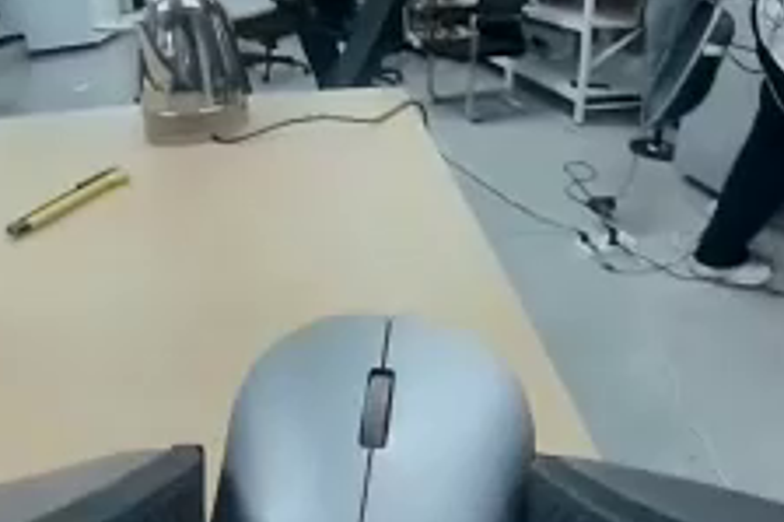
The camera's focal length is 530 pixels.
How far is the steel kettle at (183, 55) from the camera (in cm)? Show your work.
Physical size ≈ 13.3 cm
Endpoints: (142, 57), (240, 53)
Size in pixels = √((240 - 142)² + (57 - 53)²) = 98 px
Depth = focal length · physical size / size in pixels = 530 · 13.3 / 98 = 71.9 cm
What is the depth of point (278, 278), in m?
0.419
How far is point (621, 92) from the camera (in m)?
3.100
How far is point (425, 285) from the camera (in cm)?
40.5
